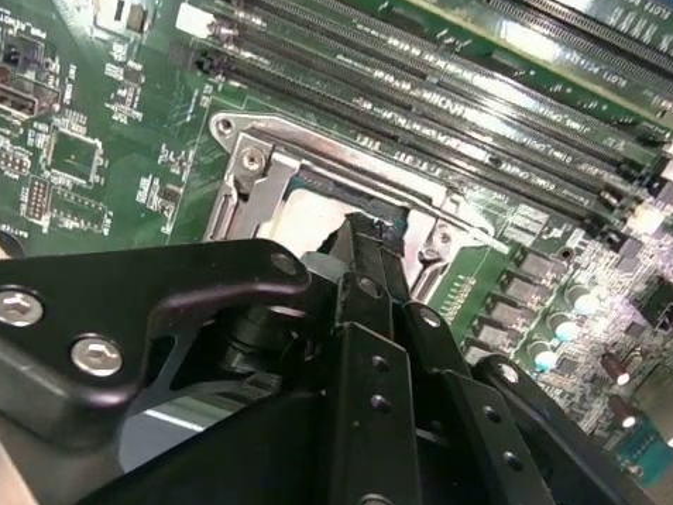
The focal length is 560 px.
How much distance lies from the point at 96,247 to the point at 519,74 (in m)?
0.156

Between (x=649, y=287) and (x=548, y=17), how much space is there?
0.104m

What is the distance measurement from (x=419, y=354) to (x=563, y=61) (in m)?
0.112

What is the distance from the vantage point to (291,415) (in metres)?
0.081

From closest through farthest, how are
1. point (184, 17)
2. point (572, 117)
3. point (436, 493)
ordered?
point (436, 493), point (184, 17), point (572, 117)

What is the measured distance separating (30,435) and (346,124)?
138mm

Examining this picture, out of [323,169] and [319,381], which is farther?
[323,169]

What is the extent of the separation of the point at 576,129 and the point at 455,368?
0.108 meters

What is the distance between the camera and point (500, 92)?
0.176 m

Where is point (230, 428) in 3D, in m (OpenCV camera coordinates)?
(-0.014, 0.024, 0.074)

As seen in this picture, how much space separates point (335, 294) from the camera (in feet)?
0.380

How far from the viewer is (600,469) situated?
9.8cm

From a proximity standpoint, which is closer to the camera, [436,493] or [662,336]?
[436,493]

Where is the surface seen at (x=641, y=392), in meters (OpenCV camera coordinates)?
(0.120, 0.055, 0.218)

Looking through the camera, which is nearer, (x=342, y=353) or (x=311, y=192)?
(x=342, y=353)

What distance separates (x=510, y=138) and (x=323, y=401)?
0.417ft

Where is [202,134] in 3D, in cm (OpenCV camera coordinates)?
(-4.4, -3.9, 18.6)

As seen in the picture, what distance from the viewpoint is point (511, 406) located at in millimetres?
108

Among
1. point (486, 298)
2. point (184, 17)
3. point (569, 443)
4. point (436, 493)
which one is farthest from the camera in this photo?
point (486, 298)

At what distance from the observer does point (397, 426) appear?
7.8 centimetres

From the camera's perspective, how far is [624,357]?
0.708 feet

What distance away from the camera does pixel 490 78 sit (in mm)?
174

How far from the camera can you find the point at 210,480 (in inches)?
2.54
